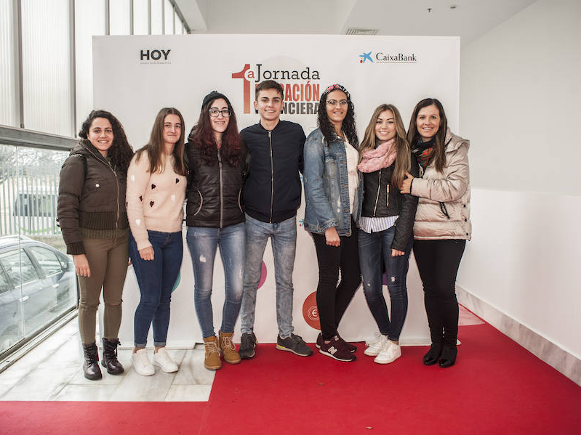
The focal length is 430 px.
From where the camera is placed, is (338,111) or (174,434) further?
(338,111)

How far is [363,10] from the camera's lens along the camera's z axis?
20.0 feet

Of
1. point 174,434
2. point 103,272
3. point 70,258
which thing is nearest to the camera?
point 174,434

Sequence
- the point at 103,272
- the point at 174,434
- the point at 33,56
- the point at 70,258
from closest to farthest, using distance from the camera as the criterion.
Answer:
the point at 174,434 → the point at 103,272 → the point at 33,56 → the point at 70,258

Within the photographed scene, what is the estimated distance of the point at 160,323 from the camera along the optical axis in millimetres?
2533

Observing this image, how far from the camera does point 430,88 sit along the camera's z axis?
2890 millimetres

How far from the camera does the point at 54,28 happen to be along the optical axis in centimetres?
305

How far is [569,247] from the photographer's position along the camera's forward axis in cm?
260

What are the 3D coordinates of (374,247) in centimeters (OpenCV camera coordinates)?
(50, 18, 258)

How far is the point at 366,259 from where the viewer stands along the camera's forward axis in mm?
2596

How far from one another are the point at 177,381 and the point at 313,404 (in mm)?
789

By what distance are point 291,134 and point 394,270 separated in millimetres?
1027

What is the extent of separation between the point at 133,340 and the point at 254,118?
1741 millimetres

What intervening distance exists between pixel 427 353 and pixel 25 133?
2.91 meters

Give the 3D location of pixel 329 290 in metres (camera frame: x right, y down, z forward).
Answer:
(0.24, 0.44, 2.62)

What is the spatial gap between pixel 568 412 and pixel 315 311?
1487mm

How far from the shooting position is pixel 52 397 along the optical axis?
223 centimetres

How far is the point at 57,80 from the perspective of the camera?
10.3 ft

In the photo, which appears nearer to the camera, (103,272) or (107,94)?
(103,272)

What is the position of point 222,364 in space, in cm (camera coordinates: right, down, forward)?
(-42, 90, 262)

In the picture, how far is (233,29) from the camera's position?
26.5ft

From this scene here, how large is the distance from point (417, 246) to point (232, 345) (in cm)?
129

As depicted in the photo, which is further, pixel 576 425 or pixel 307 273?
pixel 307 273
